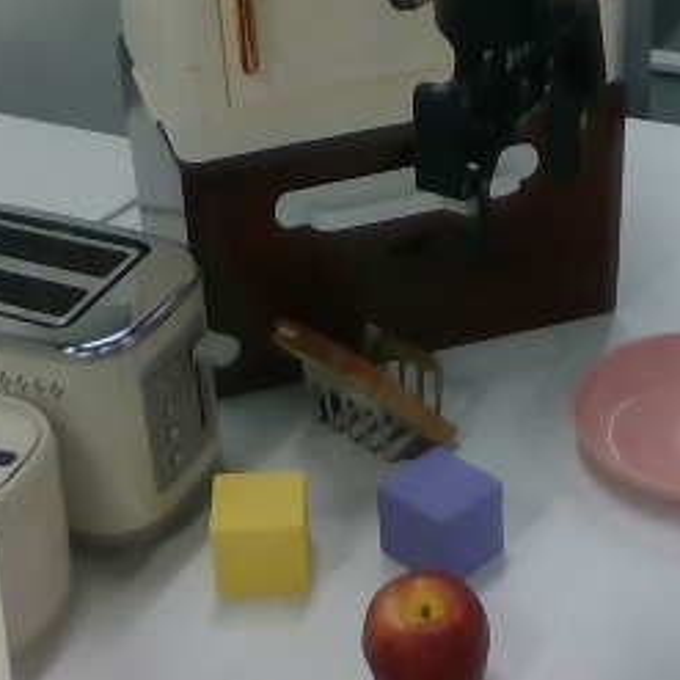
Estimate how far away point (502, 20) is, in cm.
84.9
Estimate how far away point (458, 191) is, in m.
0.87
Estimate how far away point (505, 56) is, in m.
0.88
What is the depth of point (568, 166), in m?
0.97
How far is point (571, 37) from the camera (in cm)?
93.3
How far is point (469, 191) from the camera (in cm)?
88.8
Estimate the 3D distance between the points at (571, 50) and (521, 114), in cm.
7.1
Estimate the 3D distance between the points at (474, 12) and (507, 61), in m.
0.04
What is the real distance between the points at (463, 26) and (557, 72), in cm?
7.2
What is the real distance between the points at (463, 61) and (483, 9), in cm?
3.4
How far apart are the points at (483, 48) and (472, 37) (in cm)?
0.8
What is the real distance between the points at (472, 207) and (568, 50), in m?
0.12
